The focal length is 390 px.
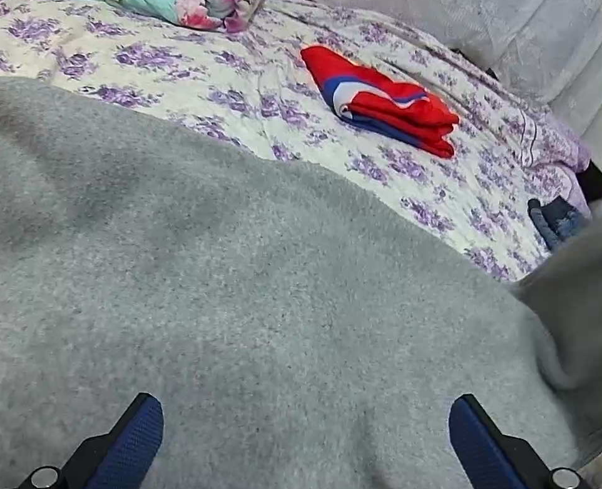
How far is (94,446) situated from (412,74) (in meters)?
0.860

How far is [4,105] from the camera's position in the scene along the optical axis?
114 millimetres

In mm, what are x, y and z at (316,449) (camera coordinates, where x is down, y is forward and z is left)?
(79, 135, -6)

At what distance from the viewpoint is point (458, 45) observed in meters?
0.818

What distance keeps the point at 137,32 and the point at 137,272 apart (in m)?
0.358

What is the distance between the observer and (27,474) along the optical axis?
7.6 centimetres

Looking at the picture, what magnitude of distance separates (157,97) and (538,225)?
0.604 m

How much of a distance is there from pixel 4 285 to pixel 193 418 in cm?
8.4

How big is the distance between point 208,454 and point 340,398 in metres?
0.067

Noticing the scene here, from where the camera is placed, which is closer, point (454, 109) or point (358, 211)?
point (358, 211)

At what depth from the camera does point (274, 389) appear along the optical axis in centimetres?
14.1

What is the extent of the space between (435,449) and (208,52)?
0.418 metres

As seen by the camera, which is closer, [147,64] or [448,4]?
[147,64]

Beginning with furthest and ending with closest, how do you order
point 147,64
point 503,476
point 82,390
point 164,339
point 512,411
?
point 147,64
point 512,411
point 164,339
point 82,390
point 503,476

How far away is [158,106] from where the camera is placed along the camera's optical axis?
27.5cm

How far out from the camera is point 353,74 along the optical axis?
0.498 m

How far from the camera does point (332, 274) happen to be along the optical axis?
0.661ft

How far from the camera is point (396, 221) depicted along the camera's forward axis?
26.2 cm

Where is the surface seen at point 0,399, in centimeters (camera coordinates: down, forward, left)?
(4.3, 8.3, 9.2)

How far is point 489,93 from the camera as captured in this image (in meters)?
0.838

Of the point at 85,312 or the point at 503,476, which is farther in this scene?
the point at 85,312

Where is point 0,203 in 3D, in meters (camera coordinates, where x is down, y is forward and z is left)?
(-0.020, 0.110, 0.110)

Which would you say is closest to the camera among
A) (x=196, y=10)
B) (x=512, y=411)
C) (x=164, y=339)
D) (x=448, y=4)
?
(x=164, y=339)
